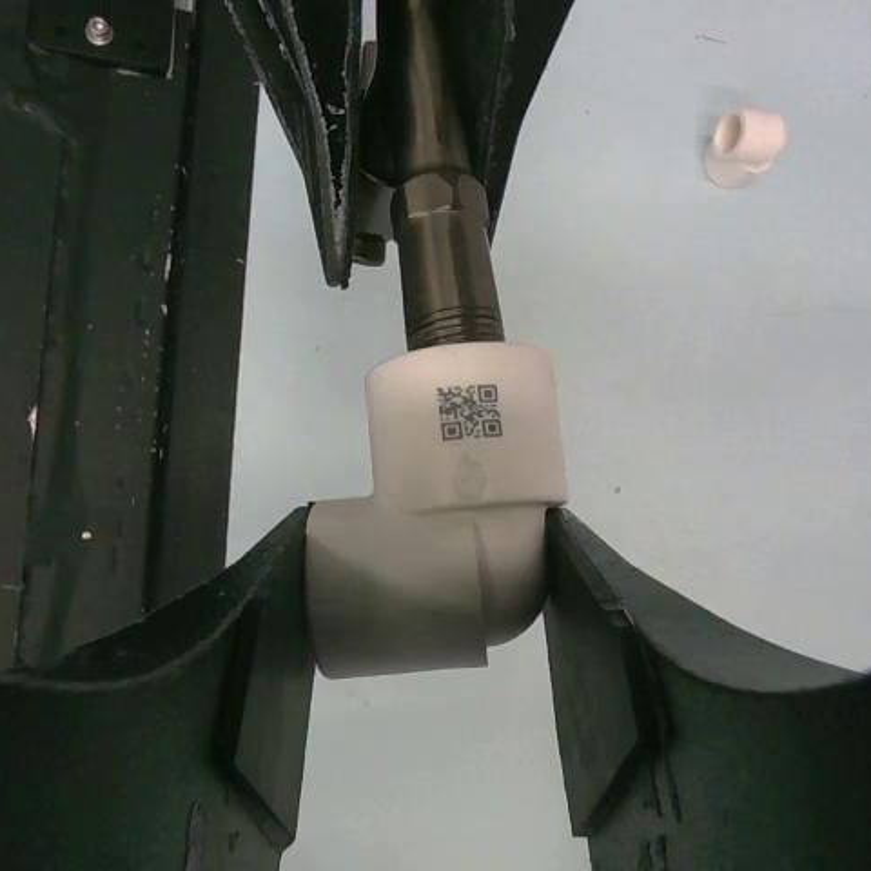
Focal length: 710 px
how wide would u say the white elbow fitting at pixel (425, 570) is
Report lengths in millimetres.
48 millimetres
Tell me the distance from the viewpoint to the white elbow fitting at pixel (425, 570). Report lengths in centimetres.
12.3 centimetres
